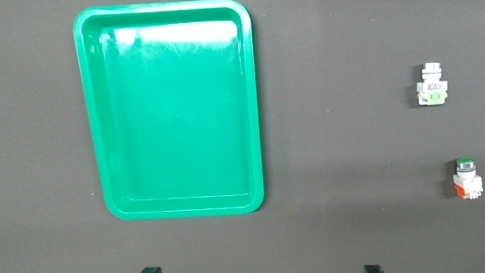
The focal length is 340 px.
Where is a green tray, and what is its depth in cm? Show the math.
Location: (168, 74)
Endpoints: (161, 4), (176, 216)
Apparent size = √((176 - 161)² + (216 - 4)²) = 213 px
True size ≈ 33.0 cm
Depth = focal length · true size / apparent size = 340 · 33.0 / 213 = 52.7 cm
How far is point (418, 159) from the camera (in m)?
0.58
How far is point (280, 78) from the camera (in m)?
0.55
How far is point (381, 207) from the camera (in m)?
0.60
